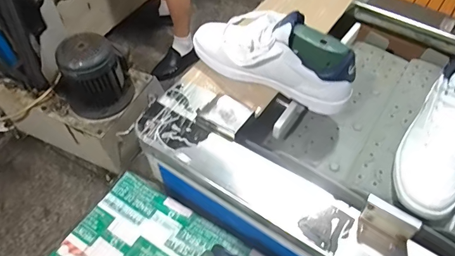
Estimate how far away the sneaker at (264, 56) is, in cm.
60.5
